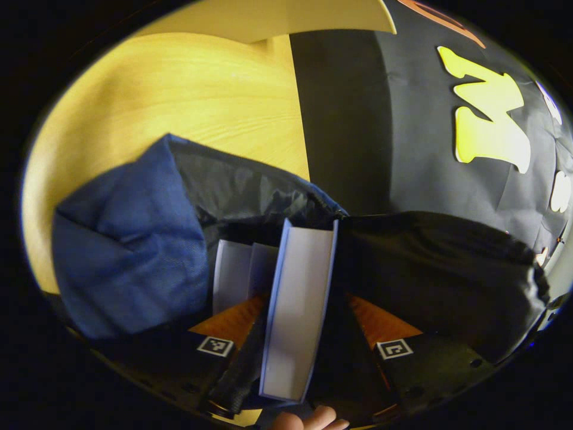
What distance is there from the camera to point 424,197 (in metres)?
0.338

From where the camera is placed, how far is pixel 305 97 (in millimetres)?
318

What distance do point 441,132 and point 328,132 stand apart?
24.0 centimetres

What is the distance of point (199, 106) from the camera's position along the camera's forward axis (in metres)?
0.136

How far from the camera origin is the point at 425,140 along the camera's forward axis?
0.270 metres

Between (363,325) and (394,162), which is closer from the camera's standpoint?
(363,325)

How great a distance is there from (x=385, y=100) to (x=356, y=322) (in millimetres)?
384

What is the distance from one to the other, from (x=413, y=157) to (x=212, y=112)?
0.359 m

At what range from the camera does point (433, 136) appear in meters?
0.260

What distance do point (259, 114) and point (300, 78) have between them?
182 mm

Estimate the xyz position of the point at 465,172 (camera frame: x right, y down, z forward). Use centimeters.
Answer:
(39.2, -11.3, 27.1)

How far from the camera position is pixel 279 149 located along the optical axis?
11.53 inches

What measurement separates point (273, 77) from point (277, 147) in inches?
5.63

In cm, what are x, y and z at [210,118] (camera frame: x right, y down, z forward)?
(-7.9, -10.7, 15.5)

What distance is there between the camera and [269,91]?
9.15 inches

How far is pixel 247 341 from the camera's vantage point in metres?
0.078

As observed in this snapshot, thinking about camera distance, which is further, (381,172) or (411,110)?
(381,172)

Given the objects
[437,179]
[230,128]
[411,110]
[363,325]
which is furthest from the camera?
[437,179]

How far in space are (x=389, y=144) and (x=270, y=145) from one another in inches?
8.95

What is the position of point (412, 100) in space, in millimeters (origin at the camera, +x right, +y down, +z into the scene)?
(223, -252, 234)

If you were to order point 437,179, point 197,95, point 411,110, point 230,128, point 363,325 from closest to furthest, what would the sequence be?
point 363,325 → point 197,95 → point 230,128 → point 411,110 → point 437,179

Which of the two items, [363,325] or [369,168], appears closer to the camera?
[363,325]

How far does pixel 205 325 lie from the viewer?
8.4cm
